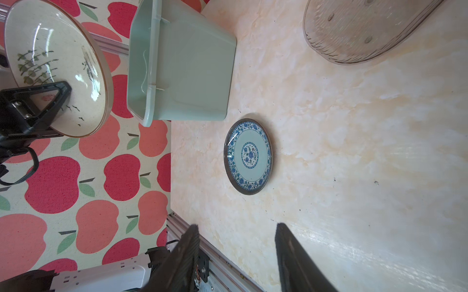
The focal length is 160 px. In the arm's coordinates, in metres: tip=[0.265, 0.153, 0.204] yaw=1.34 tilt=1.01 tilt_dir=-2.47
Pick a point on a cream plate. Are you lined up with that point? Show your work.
Cream plate: pixel (54, 52)
Spot straight below the gripper: (349, 188)
Offset right in the picture ≈ -0.291 m
Offset up in the picture ≈ 0.195 m
Picture right, in the arm's axes = (cos(yaw), sin(yaw)) = (cos(1.34), sin(1.34)) = (0.229, 0.973)
Picture up, in the arm's axes = (-sin(yaw), cos(yaw)) = (-0.973, 0.229)
Move = offset right · picture right + offset up · picture up = -0.291 · (0.229, 0.973) + 0.195 · (-0.973, 0.229) = (-0.256, -0.238) m
Goal = tip + move = (0.265, 0.153) + (-0.256, -0.238) = (0.009, -0.085) m
Distance to move = √((-0.256)² + (-0.238)²) = 0.350 m
Lined up (within 0.02 m)? 0.350 ≥ 0.02, so no
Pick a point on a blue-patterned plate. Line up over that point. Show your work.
Blue-patterned plate: pixel (247, 146)
Spot straight below the gripper: (349, 188)
Offset right in the picture ≈ -0.189 m
Offset up in the picture ≈ 0.059 m
Picture right, in the arm's axes = (cos(yaw), sin(yaw)) = (cos(1.34), sin(1.34)) = (0.229, 0.973)
Picture up, in the arm's axes = (-sin(yaw), cos(yaw)) = (-0.973, 0.229)
Move = offset right · picture right + offset up · picture up = -0.189 · (0.229, 0.973) + 0.059 · (-0.973, 0.229) = (-0.101, -0.170) m
Goal = tip + move = (0.265, 0.153) + (-0.101, -0.170) = (0.164, -0.017) m
Distance to move = √((-0.101)² + (-0.170)²) = 0.198 m
Lined up already (within 0.02 m)? 0.198 ≥ 0.02, so no
